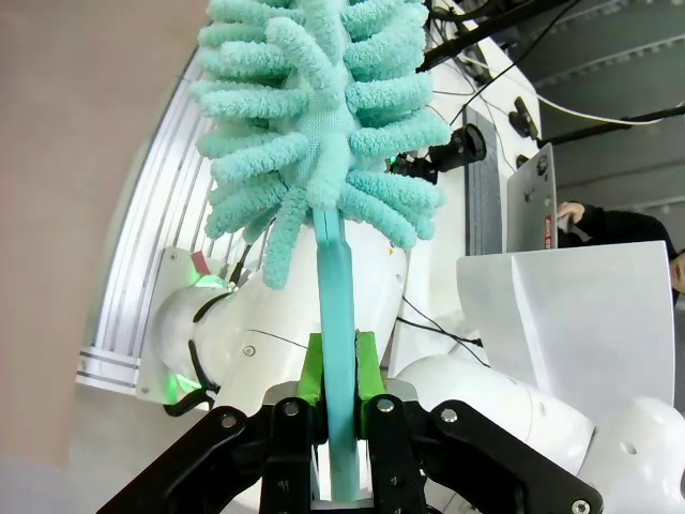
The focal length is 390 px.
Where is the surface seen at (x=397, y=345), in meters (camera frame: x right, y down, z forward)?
(0.096, 0.150, 0.689)

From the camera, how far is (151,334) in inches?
20.73

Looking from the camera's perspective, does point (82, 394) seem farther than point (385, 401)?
Yes

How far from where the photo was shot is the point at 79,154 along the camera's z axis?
369 millimetres

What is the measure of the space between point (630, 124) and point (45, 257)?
1.398 meters

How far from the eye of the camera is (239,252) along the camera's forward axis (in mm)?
629

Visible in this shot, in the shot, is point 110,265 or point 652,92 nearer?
point 110,265

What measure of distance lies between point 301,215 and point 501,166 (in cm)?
101.6

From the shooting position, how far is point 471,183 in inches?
34.21

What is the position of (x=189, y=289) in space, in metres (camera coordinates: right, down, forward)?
(-0.226, 0.039, 0.537)

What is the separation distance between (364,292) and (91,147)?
14.34 inches

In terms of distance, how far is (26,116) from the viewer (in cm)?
32.3

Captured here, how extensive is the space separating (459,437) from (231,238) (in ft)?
1.924

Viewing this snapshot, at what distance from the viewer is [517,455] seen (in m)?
0.085

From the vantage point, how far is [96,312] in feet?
1.599

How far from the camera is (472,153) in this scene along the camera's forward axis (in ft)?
2.482

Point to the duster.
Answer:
(321, 96)

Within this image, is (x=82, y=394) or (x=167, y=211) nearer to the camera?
(x=167, y=211)
